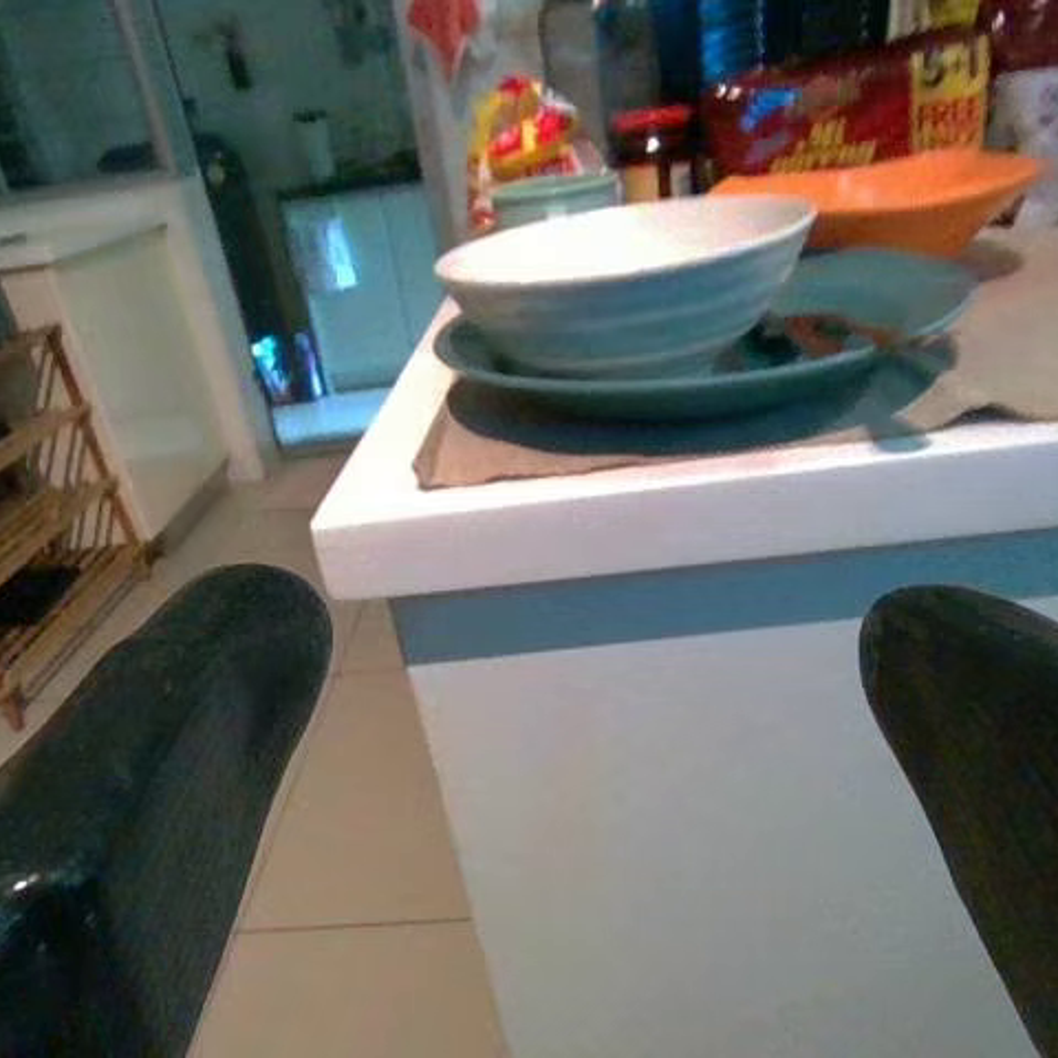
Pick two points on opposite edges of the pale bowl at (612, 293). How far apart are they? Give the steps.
True size ≈ 12.6 cm
Edges: (460, 311), (792, 272)
Size in pixels = √((792 − 460)² + (311 − 272)²) = 334 px
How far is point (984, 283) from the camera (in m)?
0.475
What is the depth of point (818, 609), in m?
0.335
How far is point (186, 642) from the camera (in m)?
0.078
